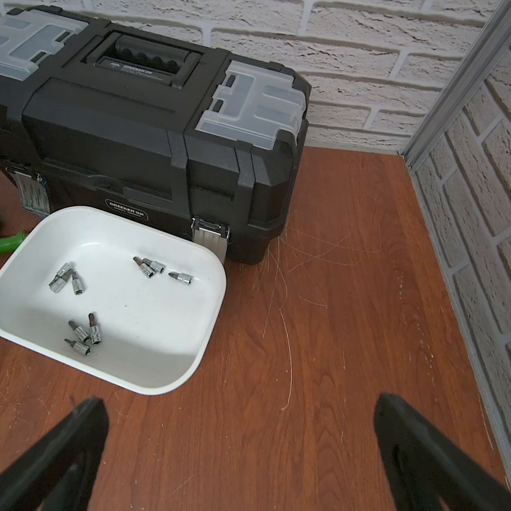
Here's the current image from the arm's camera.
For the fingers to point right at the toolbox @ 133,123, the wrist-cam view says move up.
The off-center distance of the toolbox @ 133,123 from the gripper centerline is 11.2 cm left.
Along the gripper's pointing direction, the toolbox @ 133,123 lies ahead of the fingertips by 24.8 cm.
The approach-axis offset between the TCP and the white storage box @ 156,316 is 23.0 cm.
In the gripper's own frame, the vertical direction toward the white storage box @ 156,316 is down.
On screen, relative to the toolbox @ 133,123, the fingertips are lower.
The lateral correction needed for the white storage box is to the left.
